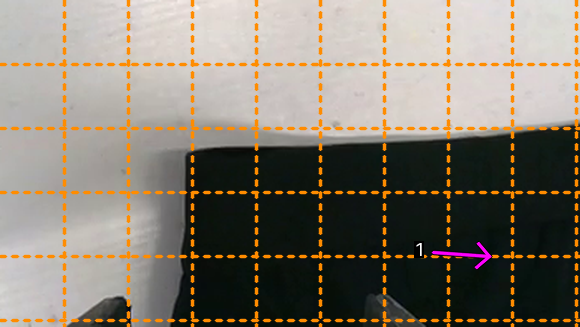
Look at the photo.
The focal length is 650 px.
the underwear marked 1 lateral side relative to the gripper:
Right
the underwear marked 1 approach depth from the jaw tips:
0.075 metres
